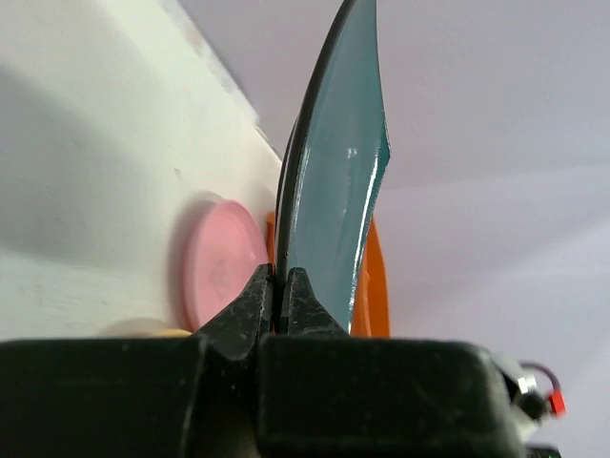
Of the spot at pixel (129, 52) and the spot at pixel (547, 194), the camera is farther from the spot at pixel (547, 194).
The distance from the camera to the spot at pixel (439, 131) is 73cm.
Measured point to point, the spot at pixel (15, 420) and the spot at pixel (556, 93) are 78cm apart.
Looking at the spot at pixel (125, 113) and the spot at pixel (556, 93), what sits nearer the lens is the spot at pixel (125, 113).
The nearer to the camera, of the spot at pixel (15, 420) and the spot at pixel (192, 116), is the spot at pixel (15, 420).
